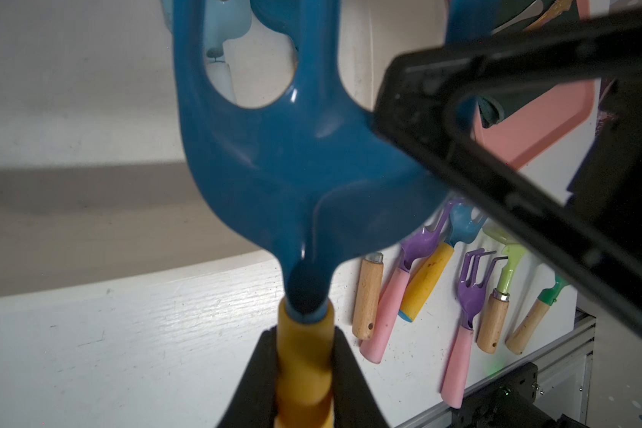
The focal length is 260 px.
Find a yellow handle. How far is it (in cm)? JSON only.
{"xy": [422, 284], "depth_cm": 30.5}
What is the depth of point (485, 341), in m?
0.369
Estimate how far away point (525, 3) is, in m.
0.337
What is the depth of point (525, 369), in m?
0.439
